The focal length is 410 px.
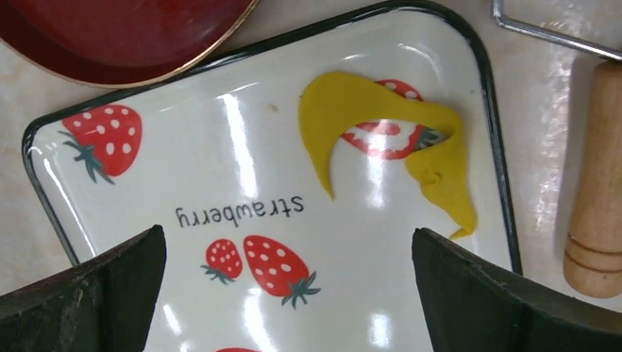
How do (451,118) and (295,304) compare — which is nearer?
(451,118)

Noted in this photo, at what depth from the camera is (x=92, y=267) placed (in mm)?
101

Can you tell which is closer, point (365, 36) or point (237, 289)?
point (365, 36)

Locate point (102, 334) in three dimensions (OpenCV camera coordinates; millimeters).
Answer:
(-51, 39, 97)

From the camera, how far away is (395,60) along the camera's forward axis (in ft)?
0.716

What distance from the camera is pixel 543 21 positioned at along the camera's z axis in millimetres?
195

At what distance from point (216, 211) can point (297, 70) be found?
0.122 meters

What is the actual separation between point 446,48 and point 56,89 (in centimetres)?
28.3

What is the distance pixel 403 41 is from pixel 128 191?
0.235 m

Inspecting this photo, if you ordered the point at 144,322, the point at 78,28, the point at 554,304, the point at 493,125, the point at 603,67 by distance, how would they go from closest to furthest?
the point at 554,304 < the point at 144,322 < the point at 603,67 < the point at 493,125 < the point at 78,28

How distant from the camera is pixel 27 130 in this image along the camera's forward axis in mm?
314

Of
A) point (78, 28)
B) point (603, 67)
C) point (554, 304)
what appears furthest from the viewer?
point (78, 28)

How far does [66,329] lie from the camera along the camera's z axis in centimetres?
8.2

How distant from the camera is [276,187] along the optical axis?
27.3 centimetres

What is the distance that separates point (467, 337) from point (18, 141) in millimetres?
390

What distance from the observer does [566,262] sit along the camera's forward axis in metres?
0.214

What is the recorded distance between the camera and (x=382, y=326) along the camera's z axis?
0.286 m

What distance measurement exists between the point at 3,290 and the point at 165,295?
242mm

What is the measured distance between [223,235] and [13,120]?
21.3cm

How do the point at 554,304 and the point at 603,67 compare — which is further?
the point at 603,67

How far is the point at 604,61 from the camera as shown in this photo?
7.00 inches

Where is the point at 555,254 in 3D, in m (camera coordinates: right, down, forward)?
(0.138, 0.044, 0.231)

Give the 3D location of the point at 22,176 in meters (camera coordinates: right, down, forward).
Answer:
(-0.264, 0.001, 0.362)
